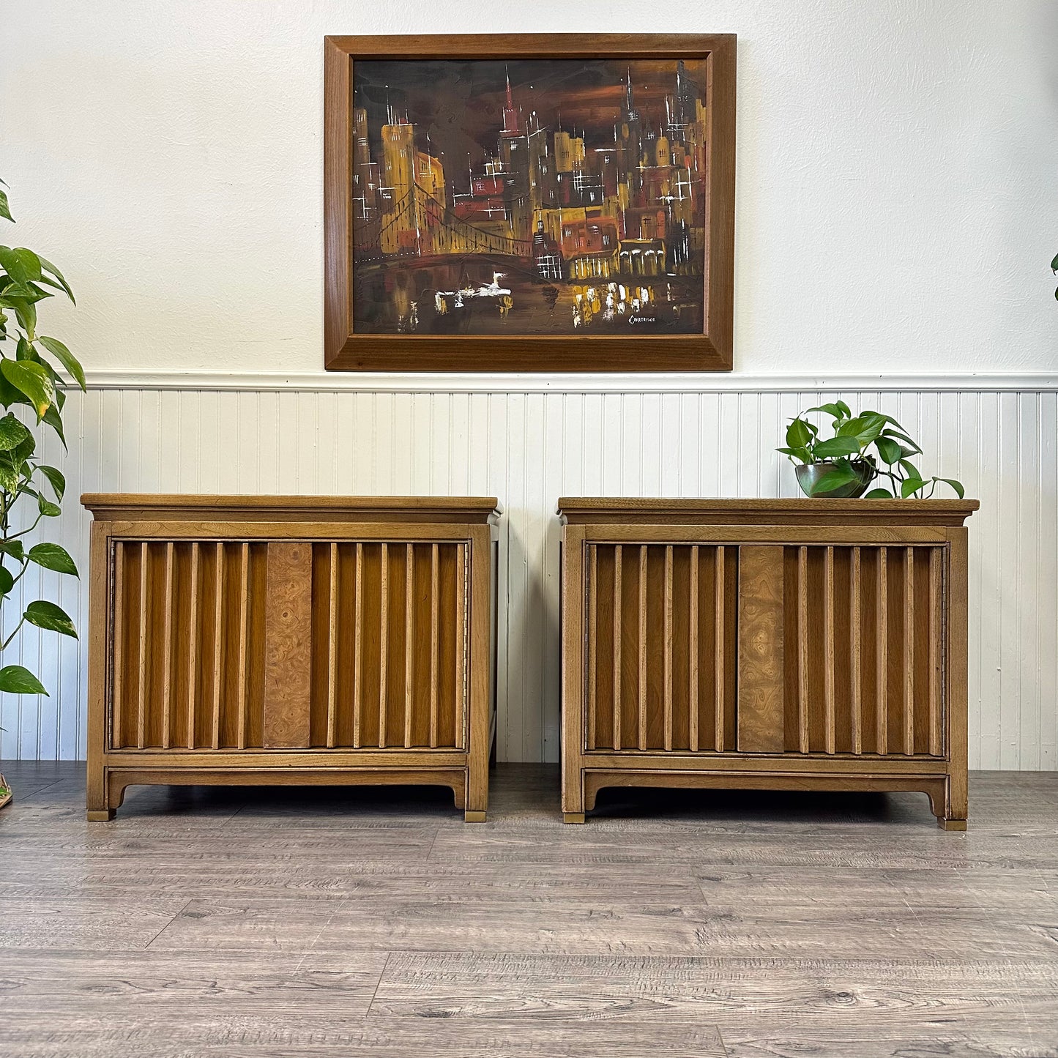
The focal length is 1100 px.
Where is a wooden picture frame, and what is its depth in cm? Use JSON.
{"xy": [518, 342], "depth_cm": 215.1}
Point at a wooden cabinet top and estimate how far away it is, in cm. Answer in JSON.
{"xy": [287, 508], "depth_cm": 178.8}
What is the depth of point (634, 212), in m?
2.141
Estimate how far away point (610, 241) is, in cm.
214.5
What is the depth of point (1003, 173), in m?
2.143
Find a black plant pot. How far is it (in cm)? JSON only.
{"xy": [843, 490], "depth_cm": 191.0}
